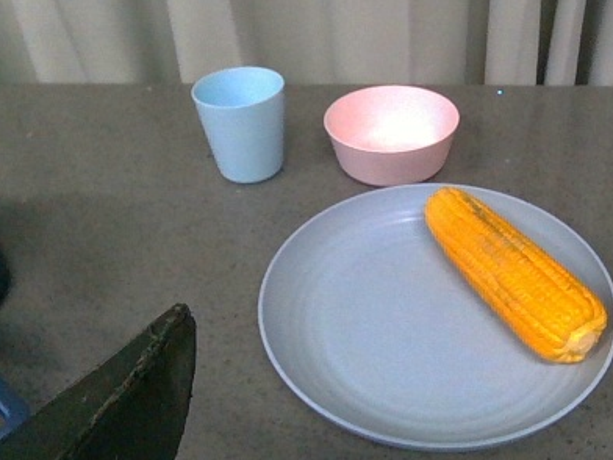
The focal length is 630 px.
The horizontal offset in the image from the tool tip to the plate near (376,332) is 0.024 m to the left.
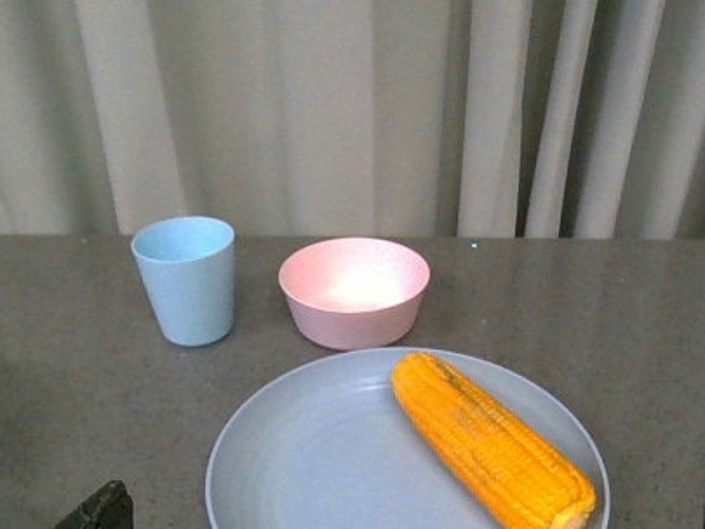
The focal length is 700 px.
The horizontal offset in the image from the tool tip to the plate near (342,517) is 0.018 m to the left.
